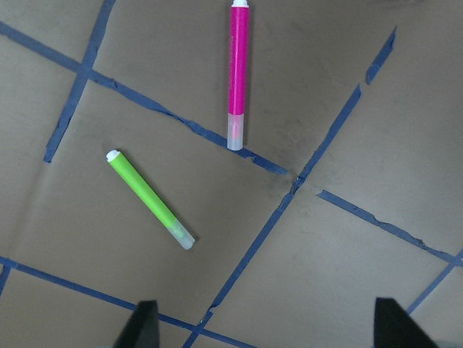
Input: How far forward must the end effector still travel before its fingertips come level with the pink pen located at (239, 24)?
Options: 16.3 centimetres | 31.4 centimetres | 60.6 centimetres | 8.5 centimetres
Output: 16.3 centimetres
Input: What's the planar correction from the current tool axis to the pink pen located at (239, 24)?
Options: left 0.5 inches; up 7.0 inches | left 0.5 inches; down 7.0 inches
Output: left 0.5 inches; up 7.0 inches
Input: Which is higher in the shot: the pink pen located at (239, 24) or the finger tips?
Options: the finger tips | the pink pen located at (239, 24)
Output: the pink pen located at (239, 24)
